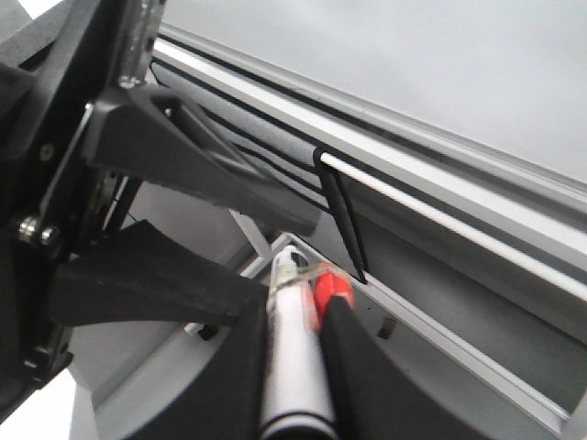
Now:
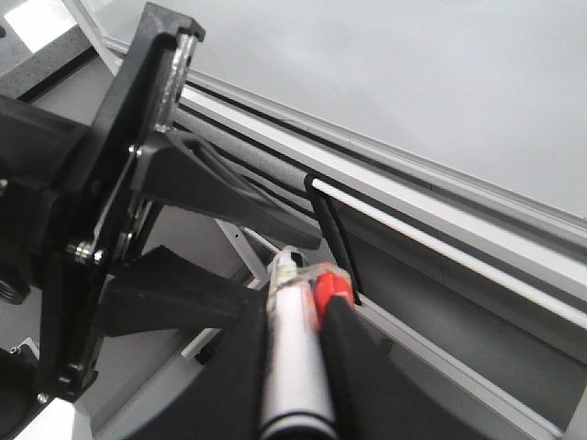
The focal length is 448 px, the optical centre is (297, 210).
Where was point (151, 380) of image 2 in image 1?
[155, 353]
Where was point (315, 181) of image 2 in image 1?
[323, 155]
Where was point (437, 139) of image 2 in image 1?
[457, 108]
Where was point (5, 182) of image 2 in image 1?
out of view
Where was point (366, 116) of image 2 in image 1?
[381, 84]
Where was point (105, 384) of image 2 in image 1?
[110, 356]
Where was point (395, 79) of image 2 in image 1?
[415, 42]
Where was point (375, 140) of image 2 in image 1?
[390, 110]
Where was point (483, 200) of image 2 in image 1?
[503, 173]
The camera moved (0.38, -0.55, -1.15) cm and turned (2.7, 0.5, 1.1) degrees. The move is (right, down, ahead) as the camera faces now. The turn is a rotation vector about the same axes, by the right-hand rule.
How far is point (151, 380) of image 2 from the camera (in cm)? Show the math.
Same point in image 1: (155, 353)
Lens distortion: small
With the camera's turn undone = (155, 353) rotated by (-2.7, -0.5, -1.1) degrees = (151, 380)
Disparity in x = 151 - 151 = 0 px, too small to triangulate
Depth ≈ 117.3 cm
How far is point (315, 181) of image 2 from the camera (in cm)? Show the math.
Same point in image 1: (323, 155)
Lens distortion: small
With the camera's turn undone = (323, 155) rotated by (-2.7, -0.5, -1.1) degrees = (318, 176)
Disparity in y = 176 - 181 = -5 px, too small to triangulate
Depth ≈ 48.8 cm
